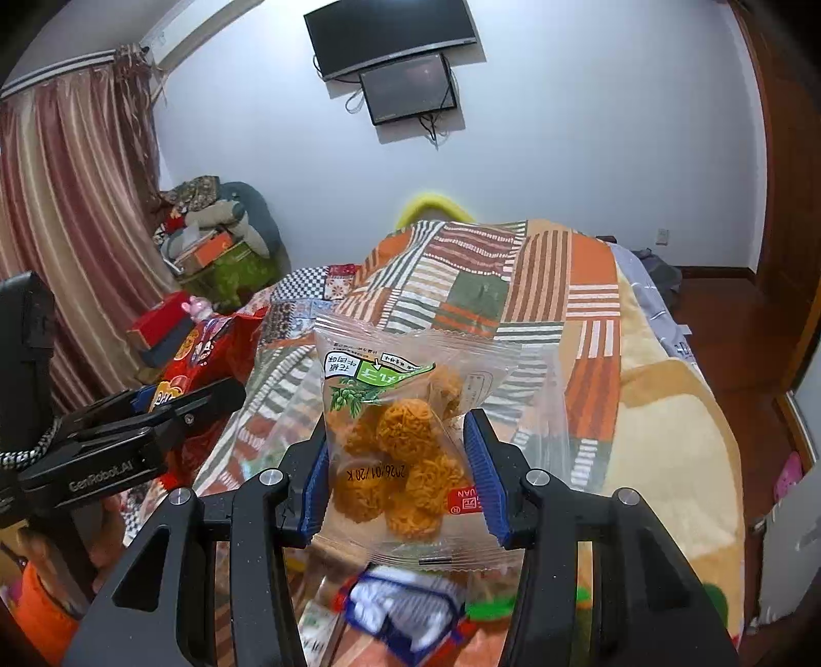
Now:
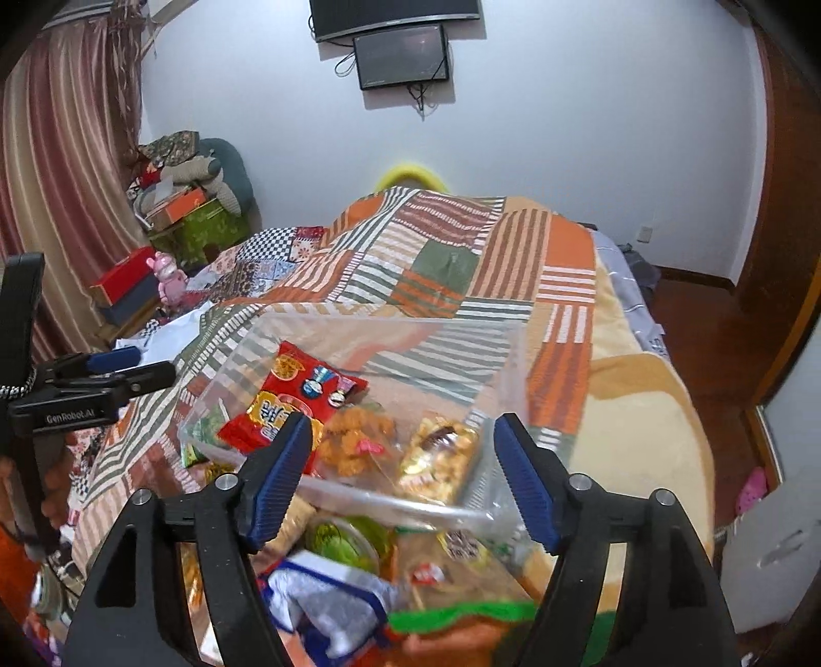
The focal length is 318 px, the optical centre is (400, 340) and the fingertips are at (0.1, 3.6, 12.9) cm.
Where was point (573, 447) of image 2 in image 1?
[610, 453]
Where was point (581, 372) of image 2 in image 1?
[613, 384]
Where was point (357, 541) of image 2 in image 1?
[429, 551]
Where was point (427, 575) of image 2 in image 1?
[495, 571]
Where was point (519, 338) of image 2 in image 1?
[553, 358]
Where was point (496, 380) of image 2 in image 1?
[537, 400]
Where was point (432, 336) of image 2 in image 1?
[473, 364]
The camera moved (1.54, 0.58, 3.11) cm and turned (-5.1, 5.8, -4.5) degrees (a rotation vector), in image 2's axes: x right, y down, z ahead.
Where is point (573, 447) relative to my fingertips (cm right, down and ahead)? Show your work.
Match in image 1: (610, 453)
Lens distortion: too large to triangulate
Depth ≈ 21.2 cm
Right of the camera ≈ 13.5 cm
Down from the camera ≈ 8.4 cm
Offset = (right, down, depth) - fingertips = (13.5, 8.4, 21.2) - (0.1, 3.6, 12.9) = (13.4, 4.8, 8.3) cm
Between the fingers? no
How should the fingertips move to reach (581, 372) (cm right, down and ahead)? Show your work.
Match in image 1: (613, 384)
Lens distortion: too large to triangulate
Depth ≈ 29.0 cm
Right of the camera ≈ 18.7 cm
Down from the camera ≈ 3.3 cm
Offset = (right, down, depth) - fingertips = (18.7, 3.3, 29.0) - (0.1, 3.6, 12.9) = (18.6, -0.3, 16.1) cm
Between the fingers? no
